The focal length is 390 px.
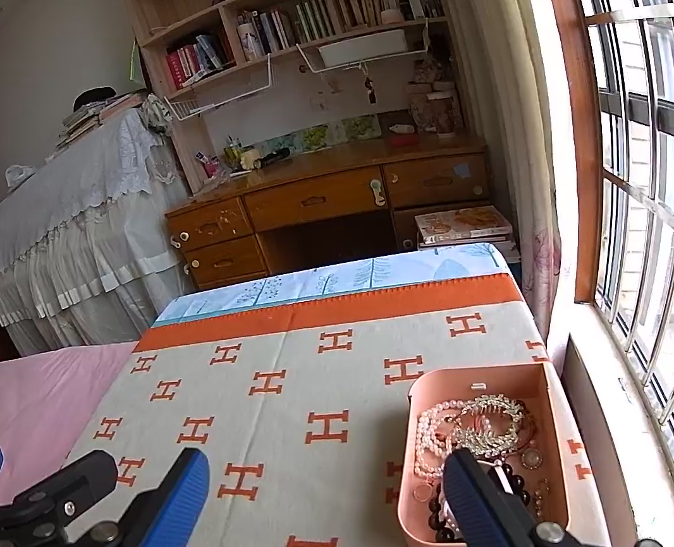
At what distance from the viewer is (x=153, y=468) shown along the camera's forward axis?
38.0 cm

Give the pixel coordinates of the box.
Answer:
[410,510]

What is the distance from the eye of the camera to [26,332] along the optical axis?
1773 mm

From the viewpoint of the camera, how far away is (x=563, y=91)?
0.612m

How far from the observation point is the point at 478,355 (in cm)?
42.1

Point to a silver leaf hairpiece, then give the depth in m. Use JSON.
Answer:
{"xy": [492, 420], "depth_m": 0.325}

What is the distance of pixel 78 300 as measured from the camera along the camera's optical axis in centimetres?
151.7

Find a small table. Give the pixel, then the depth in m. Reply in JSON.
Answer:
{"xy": [324, 285], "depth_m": 0.668}

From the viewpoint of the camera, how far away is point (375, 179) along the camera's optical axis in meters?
1.231

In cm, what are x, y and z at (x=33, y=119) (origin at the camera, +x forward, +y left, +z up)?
(162.6, 172.8, 103.0)

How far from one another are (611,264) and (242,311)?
3.137 ft

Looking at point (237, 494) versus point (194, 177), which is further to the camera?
point (194, 177)

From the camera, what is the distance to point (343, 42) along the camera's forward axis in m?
1.219

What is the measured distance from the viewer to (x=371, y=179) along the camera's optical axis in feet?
4.049

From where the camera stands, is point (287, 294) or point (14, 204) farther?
point (14, 204)

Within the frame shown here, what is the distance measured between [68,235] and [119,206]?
358 mm

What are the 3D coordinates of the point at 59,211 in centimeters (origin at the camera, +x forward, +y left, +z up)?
(150.1, 131.0, 36.8)

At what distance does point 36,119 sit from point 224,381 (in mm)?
2234

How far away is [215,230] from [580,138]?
1.235m
